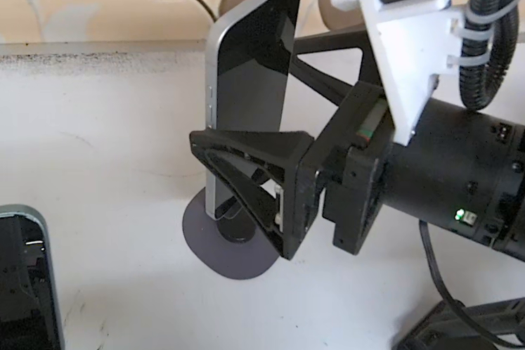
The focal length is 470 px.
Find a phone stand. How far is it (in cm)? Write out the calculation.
Position in the image: (235, 251)
Edges: (189, 202), (261, 274)
Apparent size = √((261 − 189)² + (274 − 202)²) = 102 px
True size ≈ 7.8 cm
Depth = focal length × true size / apparent size = 470 × 7.8 / 102 = 35.9 cm
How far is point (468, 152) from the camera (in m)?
0.21
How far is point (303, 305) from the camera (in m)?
0.35
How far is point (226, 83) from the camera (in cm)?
23.8
